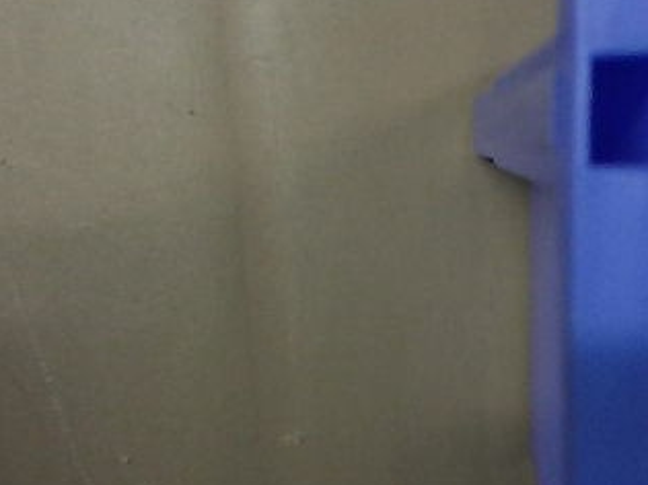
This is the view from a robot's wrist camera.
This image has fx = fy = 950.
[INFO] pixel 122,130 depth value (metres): 0.229
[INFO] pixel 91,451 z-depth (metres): 0.239
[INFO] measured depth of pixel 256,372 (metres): 0.233
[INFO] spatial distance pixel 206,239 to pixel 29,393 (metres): 0.058
